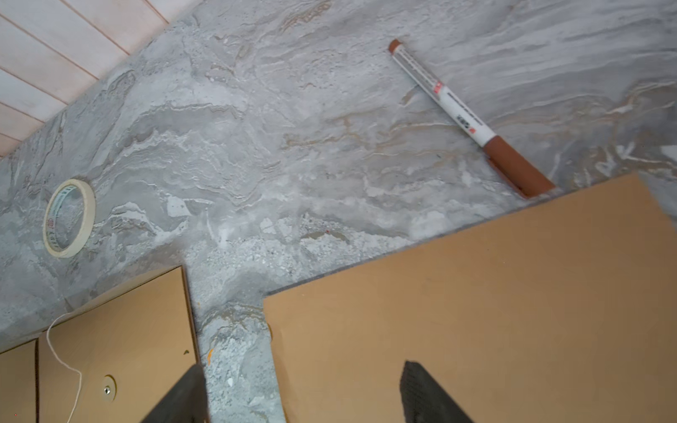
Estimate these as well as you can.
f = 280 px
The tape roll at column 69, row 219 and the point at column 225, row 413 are 0.317 m apart.
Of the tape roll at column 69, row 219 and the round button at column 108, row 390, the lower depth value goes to the round button.
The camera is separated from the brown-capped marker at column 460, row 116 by 0.201 m.
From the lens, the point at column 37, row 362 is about 0.296 m away.
